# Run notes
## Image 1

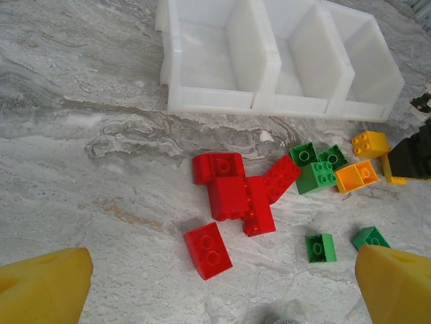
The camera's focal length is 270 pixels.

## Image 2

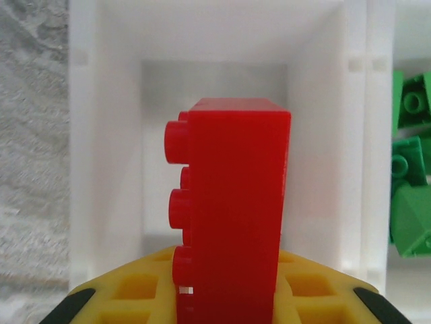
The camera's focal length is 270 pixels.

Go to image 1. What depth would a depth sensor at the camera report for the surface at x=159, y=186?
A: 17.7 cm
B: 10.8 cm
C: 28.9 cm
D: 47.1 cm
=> C
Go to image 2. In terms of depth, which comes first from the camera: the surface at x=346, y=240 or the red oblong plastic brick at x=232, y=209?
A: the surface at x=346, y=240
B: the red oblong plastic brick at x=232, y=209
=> B
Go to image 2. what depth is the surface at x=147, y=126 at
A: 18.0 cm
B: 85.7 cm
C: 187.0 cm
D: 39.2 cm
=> A
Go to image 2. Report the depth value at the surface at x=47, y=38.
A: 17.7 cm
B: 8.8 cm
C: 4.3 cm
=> A
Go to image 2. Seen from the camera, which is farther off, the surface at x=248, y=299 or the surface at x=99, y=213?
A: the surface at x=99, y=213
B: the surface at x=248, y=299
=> A
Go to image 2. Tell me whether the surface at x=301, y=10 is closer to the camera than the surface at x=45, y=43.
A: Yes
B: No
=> A
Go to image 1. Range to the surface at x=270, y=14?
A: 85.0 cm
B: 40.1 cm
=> B
